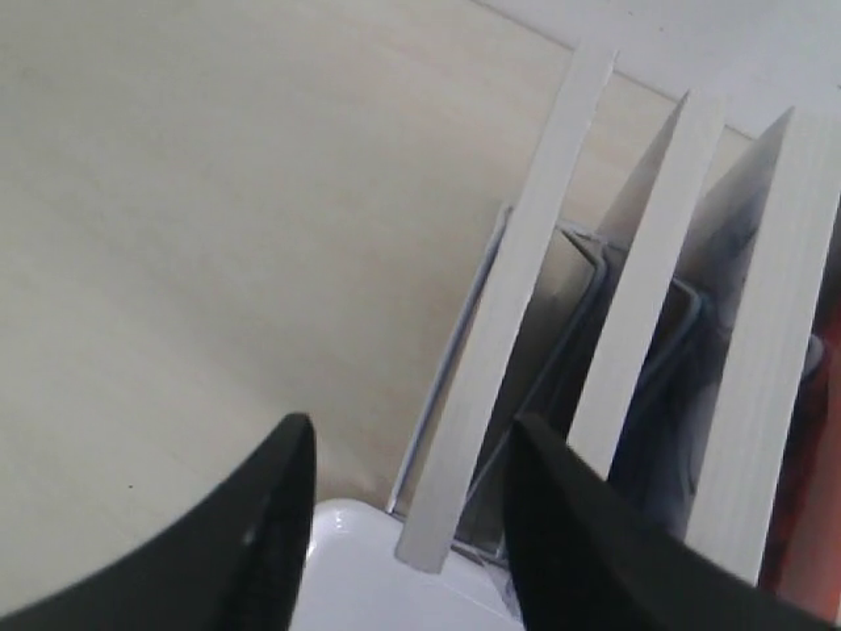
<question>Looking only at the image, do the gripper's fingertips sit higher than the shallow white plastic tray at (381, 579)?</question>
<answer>Yes.</answer>
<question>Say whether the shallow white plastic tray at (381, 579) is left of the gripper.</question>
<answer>Yes</answer>
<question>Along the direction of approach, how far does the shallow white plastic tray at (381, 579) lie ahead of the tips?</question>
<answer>Something like 15.9 centimetres.</answer>
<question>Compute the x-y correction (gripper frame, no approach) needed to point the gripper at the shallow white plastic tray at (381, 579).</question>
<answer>The gripper should go 1.7 centimetres to the left and 18.3 centimetres down.</answer>
